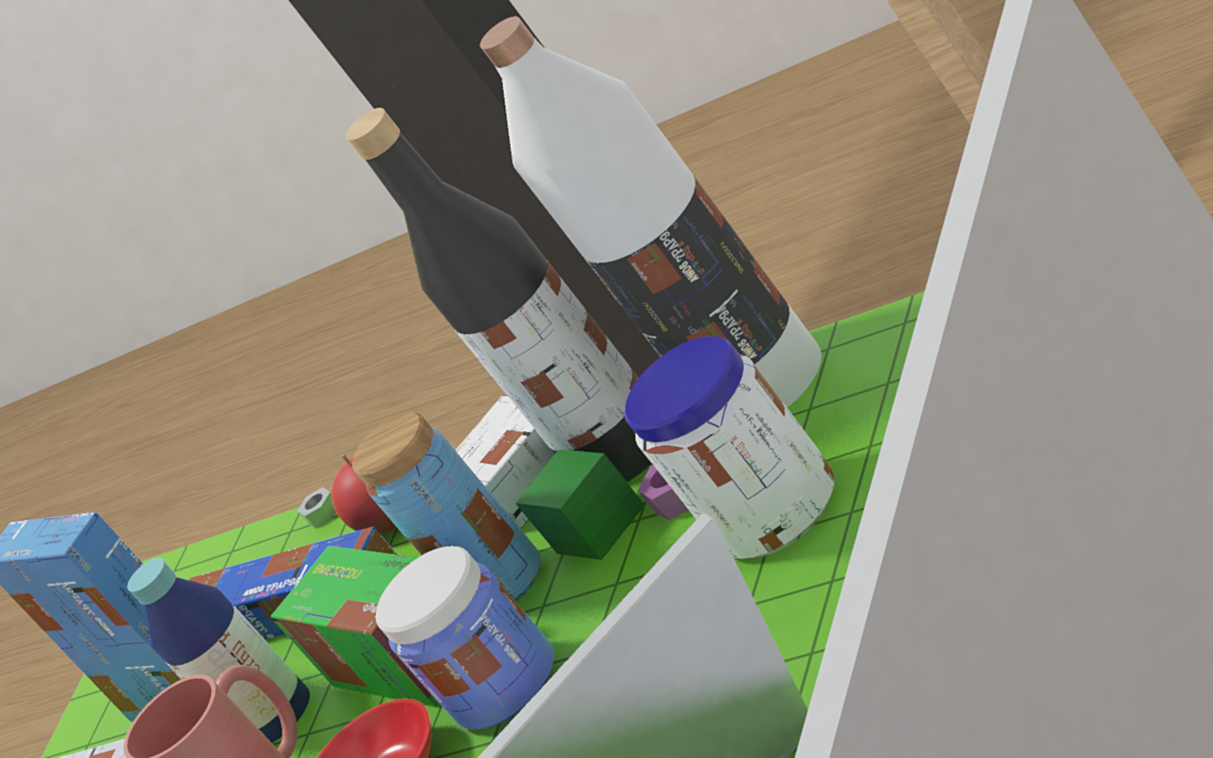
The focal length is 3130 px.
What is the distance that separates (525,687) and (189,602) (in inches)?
10.19

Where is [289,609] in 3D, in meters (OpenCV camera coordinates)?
(-0.210, 0.153, 2.074)

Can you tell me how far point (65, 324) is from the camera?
17.313 ft

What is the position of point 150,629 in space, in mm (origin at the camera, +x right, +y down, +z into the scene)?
(-303, 166, 2078)

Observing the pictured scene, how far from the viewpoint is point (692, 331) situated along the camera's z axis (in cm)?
200.7

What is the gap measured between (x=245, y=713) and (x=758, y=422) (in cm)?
44.1

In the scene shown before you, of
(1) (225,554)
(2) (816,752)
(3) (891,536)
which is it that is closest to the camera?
(2) (816,752)

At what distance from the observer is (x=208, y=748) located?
6.395 feet

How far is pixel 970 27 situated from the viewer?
4.379 metres

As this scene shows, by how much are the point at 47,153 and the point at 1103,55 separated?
11.043 feet

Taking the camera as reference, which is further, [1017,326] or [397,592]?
[397,592]

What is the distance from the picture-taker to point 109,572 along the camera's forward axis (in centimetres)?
212.4

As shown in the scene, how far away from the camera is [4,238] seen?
517.9cm

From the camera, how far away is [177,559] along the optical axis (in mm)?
2399

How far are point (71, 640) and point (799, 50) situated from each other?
2.582 m

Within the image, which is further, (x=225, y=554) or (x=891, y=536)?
(x=225, y=554)

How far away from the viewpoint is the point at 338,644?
204.2 cm
